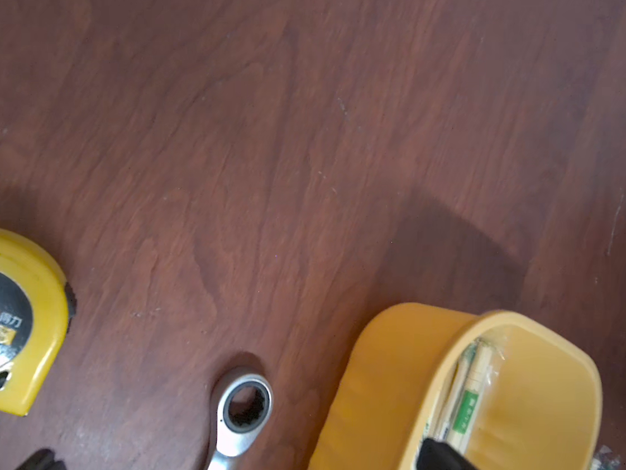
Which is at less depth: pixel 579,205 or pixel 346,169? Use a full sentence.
Between pixel 346,169 and pixel 579,205, the nearer to the camera turns out to be pixel 346,169.
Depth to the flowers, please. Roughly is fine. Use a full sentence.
This photo doesn't show any flowers.
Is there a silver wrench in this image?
Yes.
